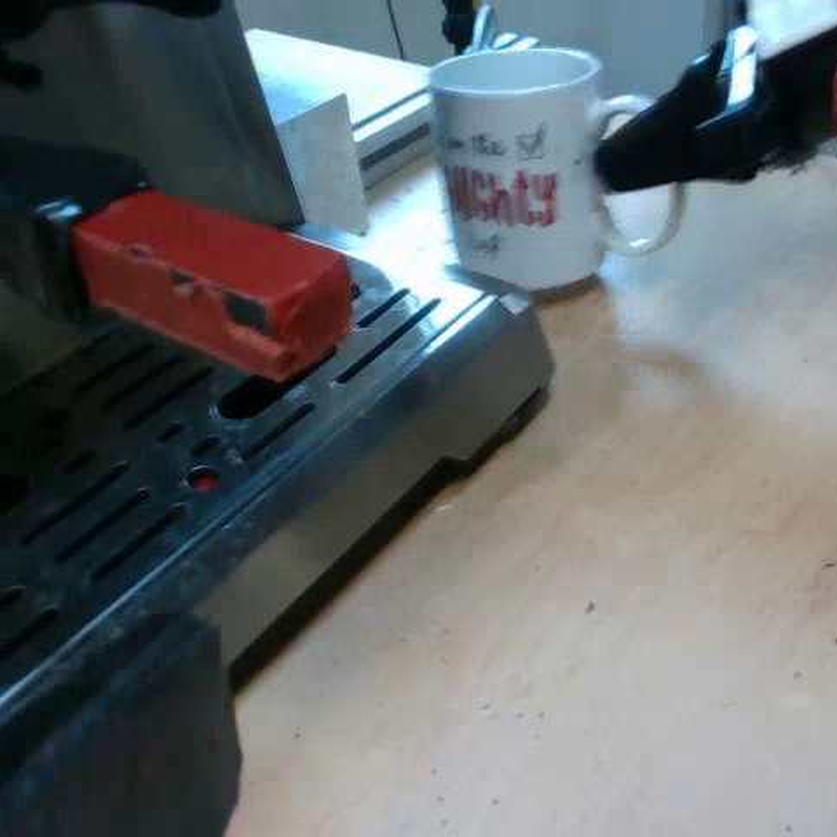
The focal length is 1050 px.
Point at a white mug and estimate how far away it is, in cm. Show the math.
Pixel: (518, 117)
Opposite edges: (535, 50), (582, 277)
Span in the image = sqrt((582 - 535)^2 + (277 - 50)^2) = 232 px
Actual span: about 11.5 cm
Distance = focal length * actual span / span in the image = 1050 * 11.5 / 232 = 52.0 cm
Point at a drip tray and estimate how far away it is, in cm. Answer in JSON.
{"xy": [170, 480], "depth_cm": 34.2}
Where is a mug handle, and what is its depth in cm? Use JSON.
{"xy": [604, 112], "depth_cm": 50.4}
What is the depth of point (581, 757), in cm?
32.2
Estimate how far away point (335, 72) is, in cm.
77.5
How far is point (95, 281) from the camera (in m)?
0.186
